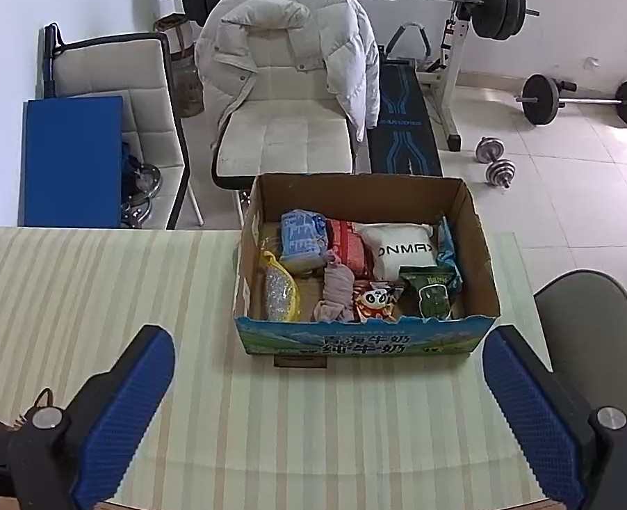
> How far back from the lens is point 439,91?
207.0 cm
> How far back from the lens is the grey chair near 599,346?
51.9 cm
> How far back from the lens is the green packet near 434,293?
58.6 cm
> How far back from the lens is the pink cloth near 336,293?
61.0 cm
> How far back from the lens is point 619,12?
171.1 cm
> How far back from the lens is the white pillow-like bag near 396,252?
62.6 cm
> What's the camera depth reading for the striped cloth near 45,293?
64.1 cm
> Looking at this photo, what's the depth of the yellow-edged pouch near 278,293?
60.9 cm
